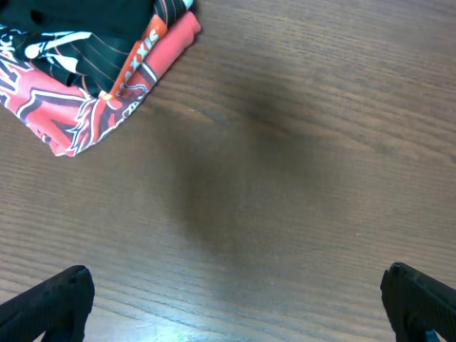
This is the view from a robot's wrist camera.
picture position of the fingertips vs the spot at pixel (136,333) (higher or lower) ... higher
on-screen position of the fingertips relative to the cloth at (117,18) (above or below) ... below
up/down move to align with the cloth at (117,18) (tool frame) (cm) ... 7 up
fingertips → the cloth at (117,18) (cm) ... 22
